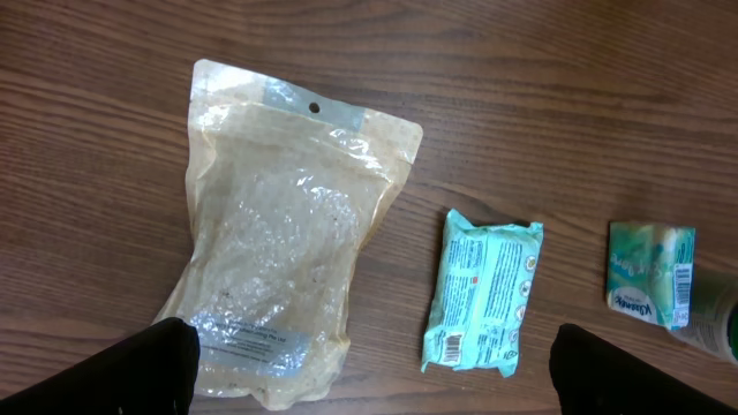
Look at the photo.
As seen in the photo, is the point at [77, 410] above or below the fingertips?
below

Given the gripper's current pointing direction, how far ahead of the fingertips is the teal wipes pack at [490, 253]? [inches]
6.4 in

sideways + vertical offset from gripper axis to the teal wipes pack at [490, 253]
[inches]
3.5 in right / 3.1 in down

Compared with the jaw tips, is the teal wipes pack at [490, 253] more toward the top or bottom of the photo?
top

